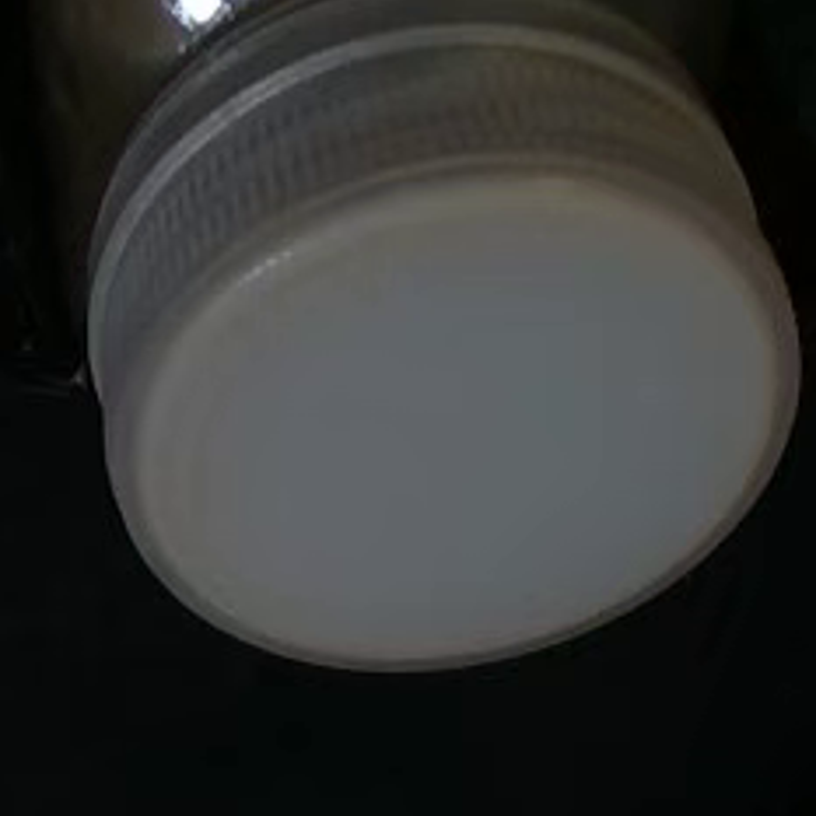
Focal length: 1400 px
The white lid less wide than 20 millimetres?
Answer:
no
